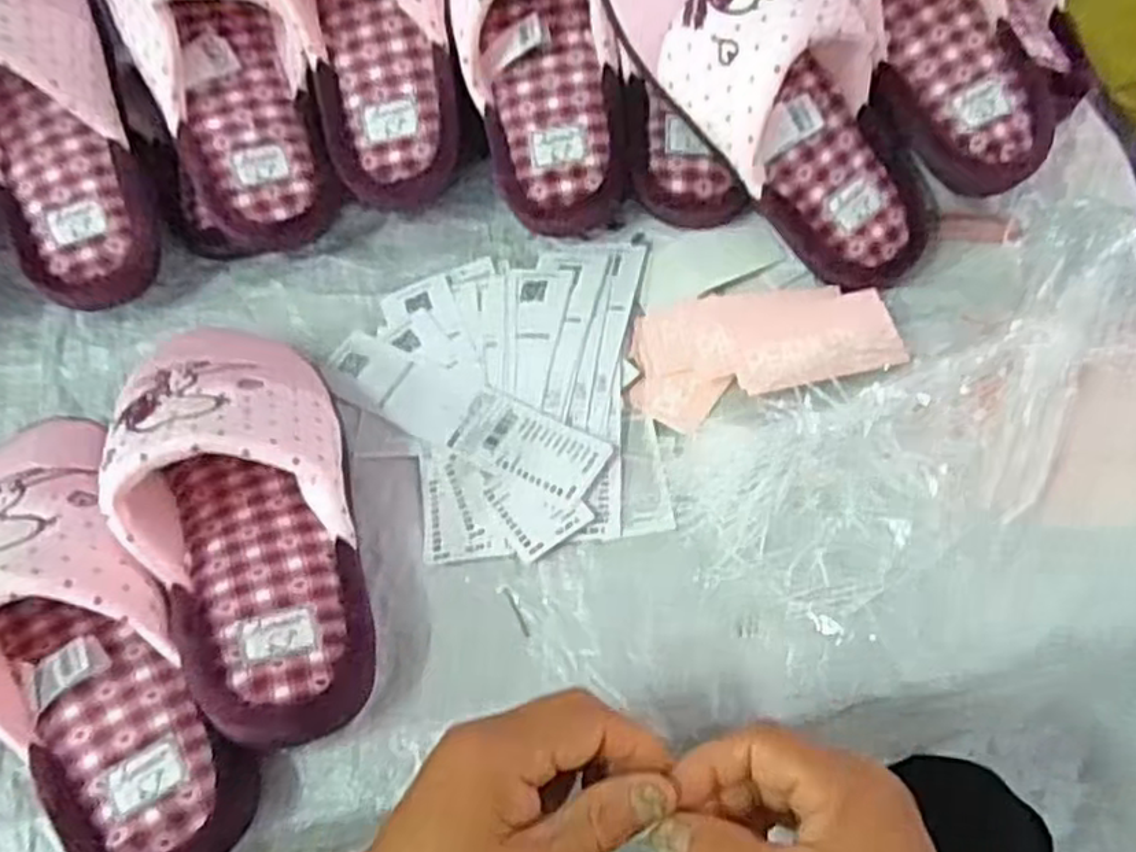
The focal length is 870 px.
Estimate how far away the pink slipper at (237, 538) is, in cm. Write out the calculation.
Opposite edges: (198, 331), (266, 749)
Actual size across the view ≈ 21.6 cm
Size in the image = √((266 − 198)² + (749 − 331)²) = 423 px
Distance = focal length × actual size / size in the image = 870 × 21.6 / 423 = 44.4 cm
